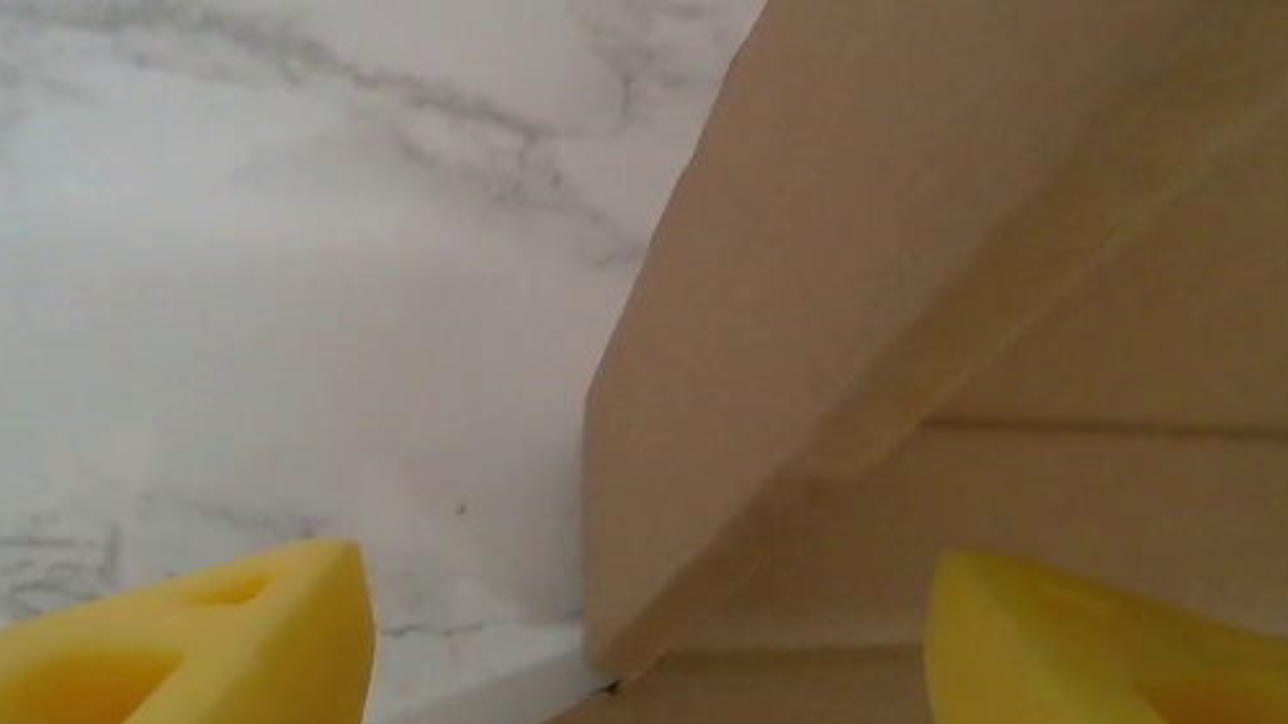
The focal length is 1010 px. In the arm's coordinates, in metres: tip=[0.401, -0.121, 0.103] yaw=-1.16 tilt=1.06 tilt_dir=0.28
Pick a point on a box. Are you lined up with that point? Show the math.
Box: at (1062, 256)
Where the gripper would land if lowered straight down: (534, 718)
Offset right in the image ≈ 0.017 m
Offset up in the image ≈ 0.013 m
Image right, in the arm's axes = (cos(yaw), sin(yaw)) = (cos(-1.16), sin(-1.16)) = (0.399, -0.917)
Image up, in the arm's axes = (-sin(yaw), cos(yaw)) = (0.917, 0.399)
Move = offset right × image right + offset up × image up = 0.017 × (0.399, -0.917) + 0.013 × (0.917, 0.399) = (0.019, -0.010) m
Goal = tip + move = (0.401, -0.121) + (0.019, -0.010) = (0.420, -0.131) m
Length of the move = √(0.019² + (-0.010)²) = 0.021 m
Lined up (within 0.02 m)? 0.021 ≥ 0.02, so no
